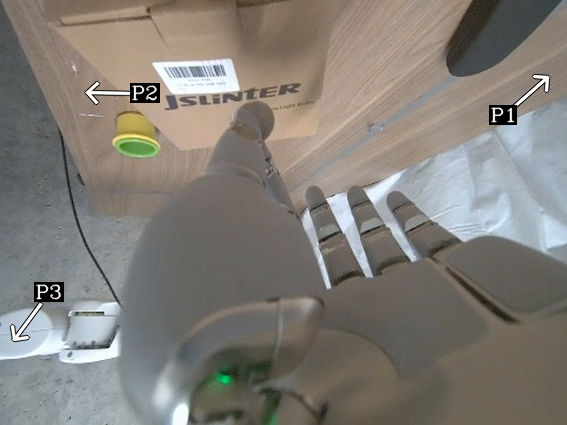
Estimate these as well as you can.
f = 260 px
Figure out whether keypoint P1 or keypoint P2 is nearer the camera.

keypoint P2

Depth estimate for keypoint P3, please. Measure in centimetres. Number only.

36.9

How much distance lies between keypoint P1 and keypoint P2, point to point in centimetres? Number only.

63.4

